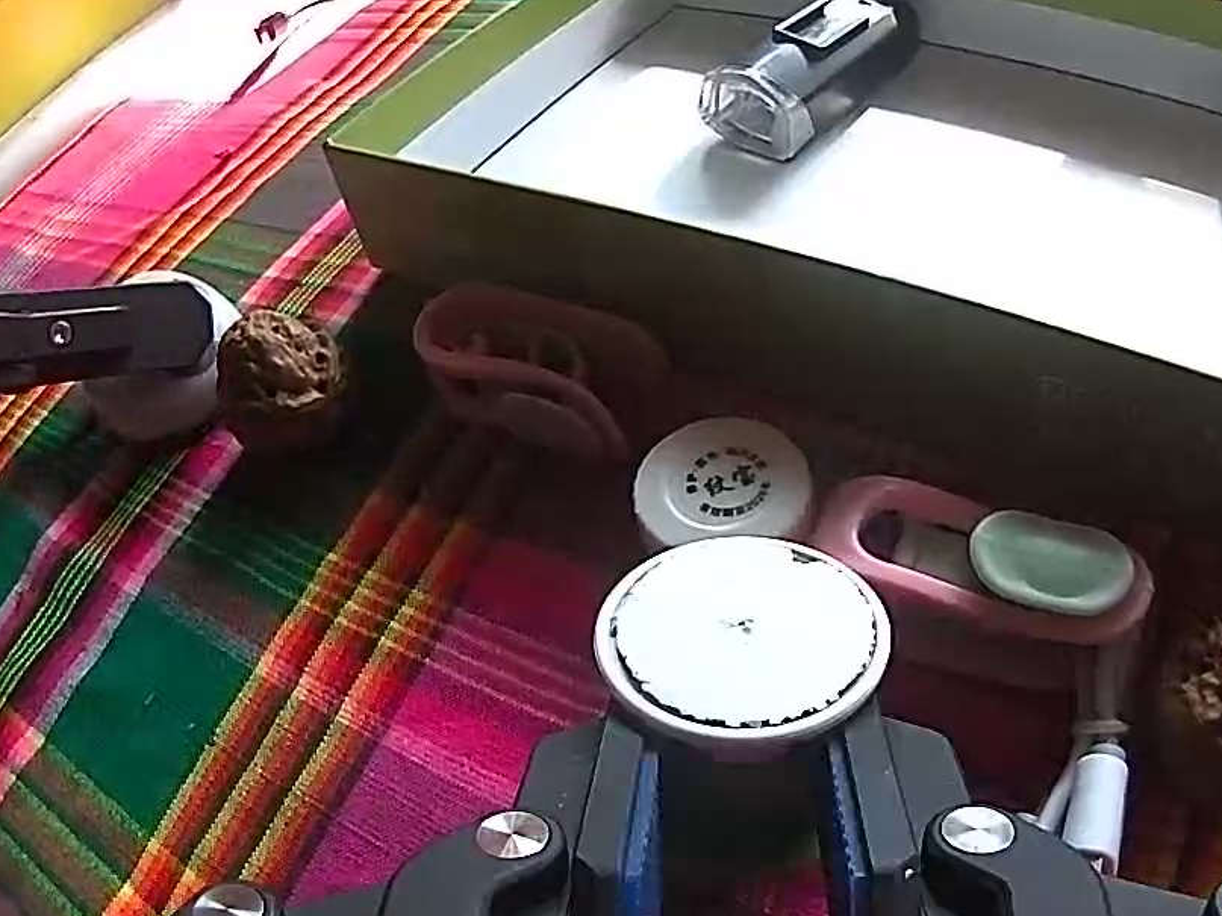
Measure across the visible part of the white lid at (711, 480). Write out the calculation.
Physical size ≈ 2.6 cm
Endpoints: (634, 487), (810, 473)
Size in pixels = sqrt((810 - 634)^2 + (487 - 473)^2) = 177 px
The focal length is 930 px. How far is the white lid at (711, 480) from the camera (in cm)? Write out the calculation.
Depth = focal length * physical size / size in pixels = 930 * 2.6 / 177 = 13.7 cm
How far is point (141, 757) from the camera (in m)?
0.133
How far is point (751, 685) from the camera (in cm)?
9.8
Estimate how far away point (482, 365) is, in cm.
16.1
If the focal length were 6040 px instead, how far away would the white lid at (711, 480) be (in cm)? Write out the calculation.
Depth = focal length * physical size / size in pixels = 6040 * 2.6 / 177 = 88.7 cm
